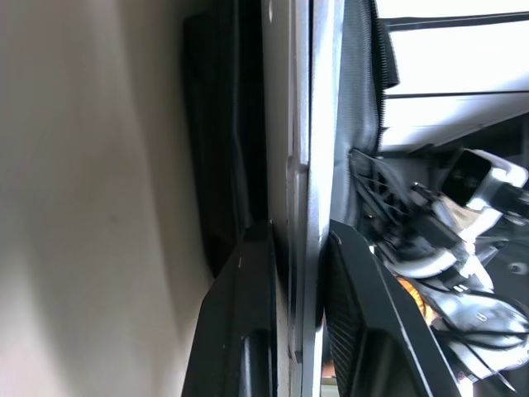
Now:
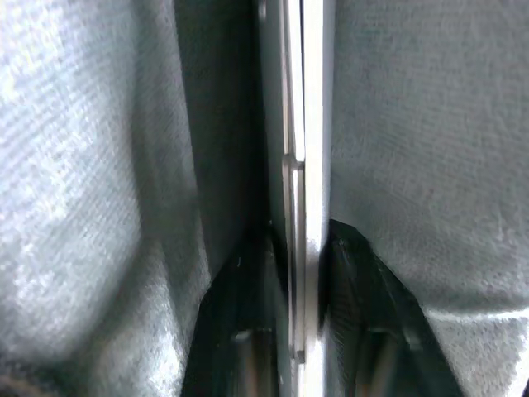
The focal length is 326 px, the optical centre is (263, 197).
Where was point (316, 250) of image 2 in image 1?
moved
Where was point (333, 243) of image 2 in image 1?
on the gripper
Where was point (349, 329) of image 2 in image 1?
on the gripper
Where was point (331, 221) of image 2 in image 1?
on the gripper
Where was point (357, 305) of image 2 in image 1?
on the gripper
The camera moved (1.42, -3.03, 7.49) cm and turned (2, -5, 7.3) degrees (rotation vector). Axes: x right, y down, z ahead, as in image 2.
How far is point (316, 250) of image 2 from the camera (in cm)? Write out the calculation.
In image 1: it moved, so can't triangulate
Estimated depth ≈ 7.7 cm
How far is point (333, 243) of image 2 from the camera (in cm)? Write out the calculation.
In image 1: it moves with the camera, so can't triangulate
Estimated depth ≈ 7.8 cm
